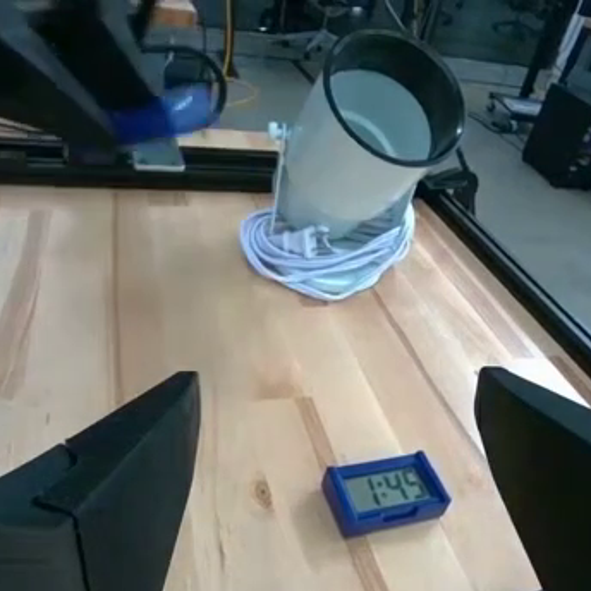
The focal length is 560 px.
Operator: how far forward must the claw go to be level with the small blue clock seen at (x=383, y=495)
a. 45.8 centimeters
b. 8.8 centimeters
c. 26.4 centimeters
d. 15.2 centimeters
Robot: d
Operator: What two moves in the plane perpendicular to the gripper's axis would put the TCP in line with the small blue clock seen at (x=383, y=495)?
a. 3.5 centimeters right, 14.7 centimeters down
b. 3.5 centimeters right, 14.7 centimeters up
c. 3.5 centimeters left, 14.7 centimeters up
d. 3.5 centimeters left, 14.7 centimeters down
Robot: a
